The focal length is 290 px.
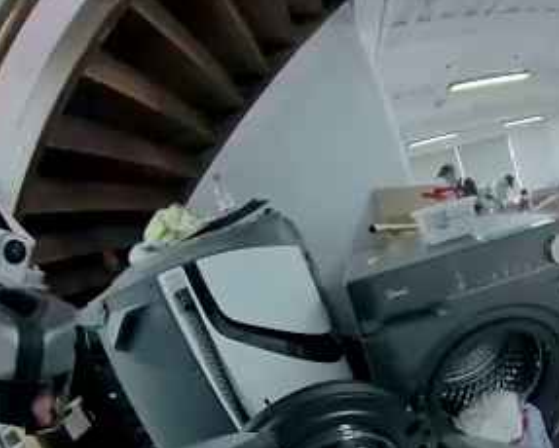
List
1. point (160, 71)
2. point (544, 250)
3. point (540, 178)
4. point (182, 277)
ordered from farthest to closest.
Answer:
1. point (540, 178)
2. point (160, 71)
3. point (182, 277)
4. point (544, 250)

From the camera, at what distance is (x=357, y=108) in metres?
1.955

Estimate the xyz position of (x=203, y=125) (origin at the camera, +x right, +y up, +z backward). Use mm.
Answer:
(-472, 607, -1878)

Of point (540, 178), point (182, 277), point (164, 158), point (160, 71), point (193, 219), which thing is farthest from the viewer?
point (540, 178)

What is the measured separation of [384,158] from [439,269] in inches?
61.05

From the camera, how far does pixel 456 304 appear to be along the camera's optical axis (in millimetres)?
518

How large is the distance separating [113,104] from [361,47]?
1.583 metres

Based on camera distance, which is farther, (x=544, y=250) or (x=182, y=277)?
(x=182, y=277)

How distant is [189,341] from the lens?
0.750 metres

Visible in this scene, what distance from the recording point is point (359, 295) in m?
0.586

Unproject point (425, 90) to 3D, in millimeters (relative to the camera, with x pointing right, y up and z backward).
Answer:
(1864, 1909, -3664)

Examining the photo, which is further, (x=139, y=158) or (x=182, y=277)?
(x=139, y=158)

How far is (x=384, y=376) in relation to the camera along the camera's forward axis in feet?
1.853

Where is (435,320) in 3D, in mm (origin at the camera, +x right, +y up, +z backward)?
(322, -194, -531)

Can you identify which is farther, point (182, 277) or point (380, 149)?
point (380, 149)

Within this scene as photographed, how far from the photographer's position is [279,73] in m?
2.022

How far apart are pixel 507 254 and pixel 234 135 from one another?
1.889 m

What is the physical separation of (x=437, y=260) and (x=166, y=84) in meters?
1.526

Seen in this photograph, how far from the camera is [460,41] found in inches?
102.29

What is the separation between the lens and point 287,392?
730mm

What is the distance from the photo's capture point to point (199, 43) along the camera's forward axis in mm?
1481

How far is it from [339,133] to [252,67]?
69.3 centimetres

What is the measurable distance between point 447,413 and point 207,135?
191.9 cm
